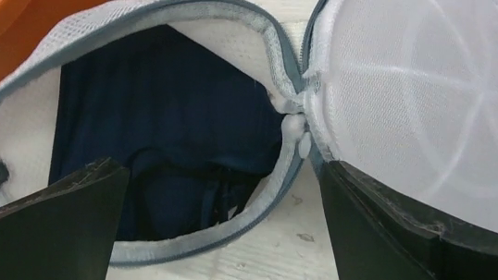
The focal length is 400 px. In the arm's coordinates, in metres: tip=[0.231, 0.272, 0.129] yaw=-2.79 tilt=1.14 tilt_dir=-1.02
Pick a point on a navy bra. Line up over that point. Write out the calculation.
Navy bra: pixel (159, 104)
Spot straight below the gripper: (265, 177)
Offset right in the picture ≈ -0.055 m
Offset up in the picture ≈ 0.038 m
Picture right, in the arm's axes = (cos(yaw), sin(yaw)) = (cos(-2.79), sin(-2.79)) = (-0.939, -0.344)
Picture up, in the arm's axes = (-sin(yaw), cos(yaw)) = (0.344, -0.939)
Move = offset right · picture right + offset up · picture up = -0.055 · (-0.939, -0.344) + 0.038 · (0.344, -0.939) = (0.065, -0.017) m
Goal = tip + move = (0.231, 0.272) + (0.065, -0.017) = (0.296, 0.255) m
Distance to move = √(0.065² + (-0.017)²) = 0.067 m
Lined up before moving (within 0.02 m)? 0.067 ≥ 0.02, so no
